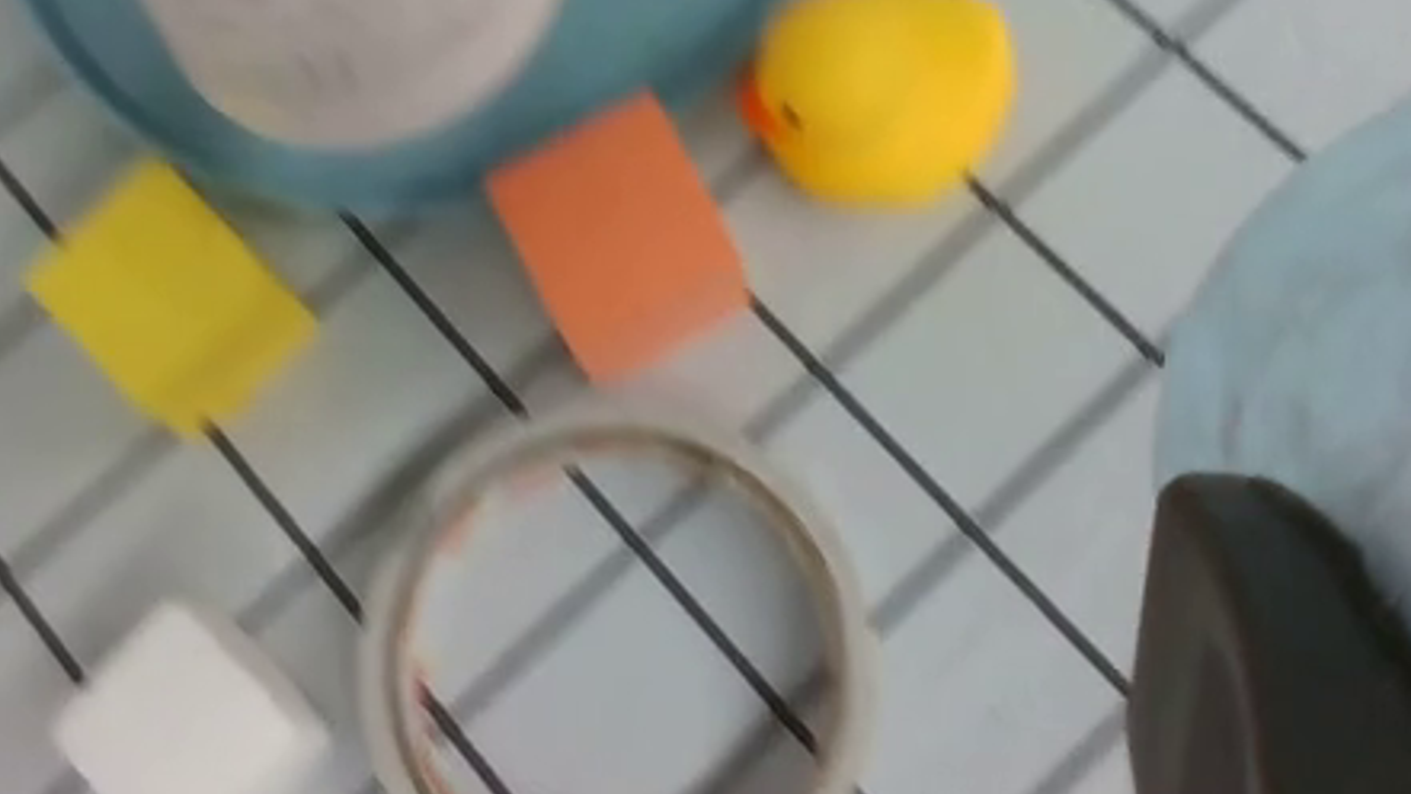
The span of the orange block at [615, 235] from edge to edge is 3.7 cm.
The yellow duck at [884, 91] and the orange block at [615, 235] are 5.8 cm apart.
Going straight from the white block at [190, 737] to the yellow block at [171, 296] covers 8.2 cm.
